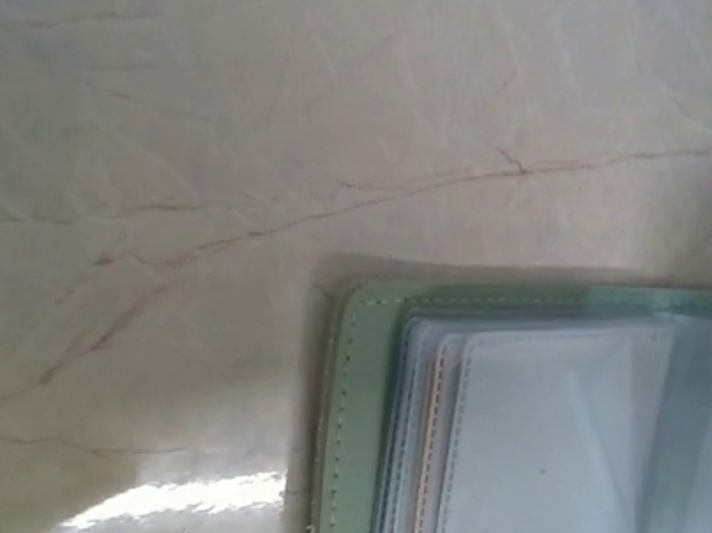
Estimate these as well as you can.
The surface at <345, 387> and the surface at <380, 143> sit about 4.2 cm from each other.
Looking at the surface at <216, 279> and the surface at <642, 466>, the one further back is the surface at <642, 466>.
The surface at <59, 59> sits 9.1 cm from the camera.
